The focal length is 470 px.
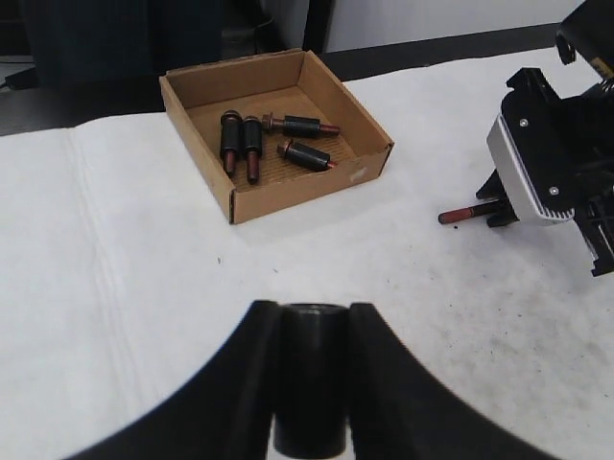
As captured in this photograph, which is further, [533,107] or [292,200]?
[292,200]

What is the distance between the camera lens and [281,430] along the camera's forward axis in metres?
0.109

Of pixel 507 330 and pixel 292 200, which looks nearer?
pixel 507 330

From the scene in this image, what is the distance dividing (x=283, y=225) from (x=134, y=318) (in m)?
0.130

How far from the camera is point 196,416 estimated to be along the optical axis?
0.068 metres

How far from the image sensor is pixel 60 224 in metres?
0.351

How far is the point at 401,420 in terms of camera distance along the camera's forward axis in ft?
0.223

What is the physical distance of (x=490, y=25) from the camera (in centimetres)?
95.2

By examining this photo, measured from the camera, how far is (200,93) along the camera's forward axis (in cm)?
45.6

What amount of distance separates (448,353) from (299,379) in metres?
0.249

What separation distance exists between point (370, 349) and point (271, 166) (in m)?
0.341

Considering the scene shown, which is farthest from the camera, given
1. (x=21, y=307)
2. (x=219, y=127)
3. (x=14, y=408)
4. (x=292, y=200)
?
(x=219, y=127)

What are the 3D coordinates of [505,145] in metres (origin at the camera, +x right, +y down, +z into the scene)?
(0.120, -0.039, 0.291)

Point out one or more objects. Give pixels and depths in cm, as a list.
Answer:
- bolt [470,212]: 41.1 cm
- black sleeve [309,384]: 10.8 cm
- box [307,187]: 38.4 cm

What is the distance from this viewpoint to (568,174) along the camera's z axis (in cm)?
28.5

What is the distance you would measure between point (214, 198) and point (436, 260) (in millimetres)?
188

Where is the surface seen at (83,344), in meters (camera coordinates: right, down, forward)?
(-0.139, 0.084, 0.296)

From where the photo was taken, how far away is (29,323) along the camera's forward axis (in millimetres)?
300
